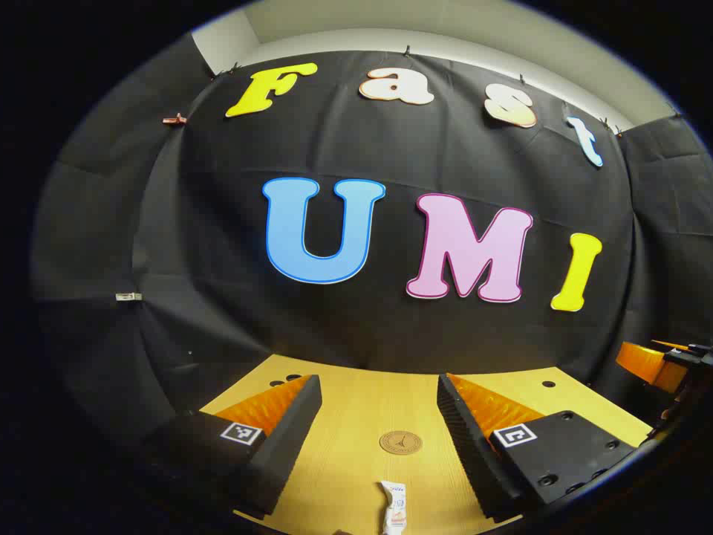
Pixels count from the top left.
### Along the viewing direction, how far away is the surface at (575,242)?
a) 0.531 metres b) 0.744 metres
a

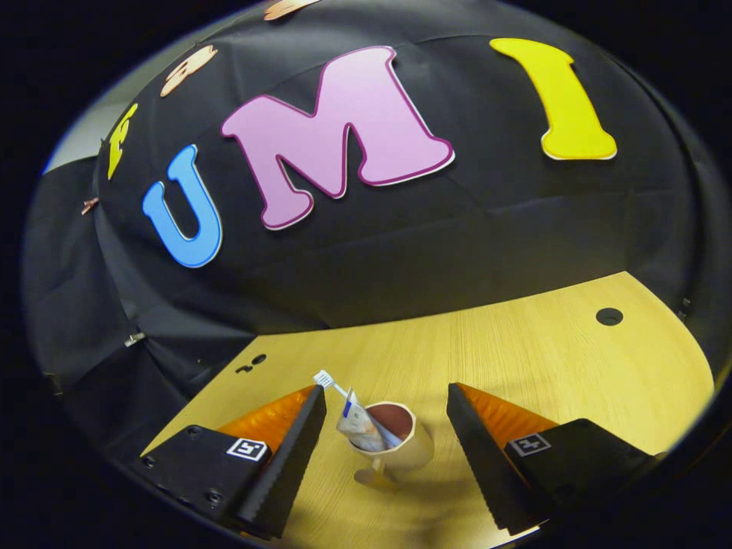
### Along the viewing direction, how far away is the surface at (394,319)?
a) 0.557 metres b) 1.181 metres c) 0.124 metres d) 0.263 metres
a

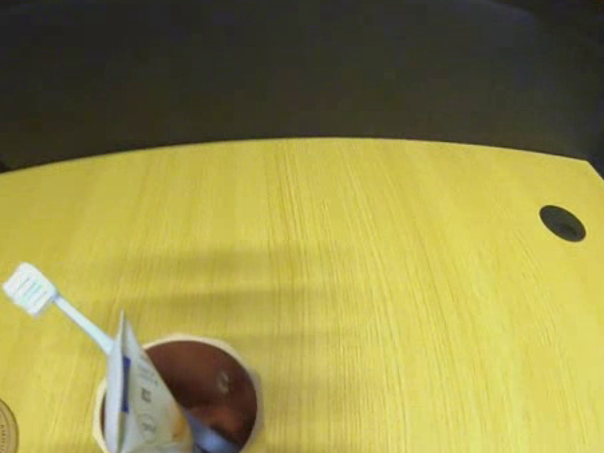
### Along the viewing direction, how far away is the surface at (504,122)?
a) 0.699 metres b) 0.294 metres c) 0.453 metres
c

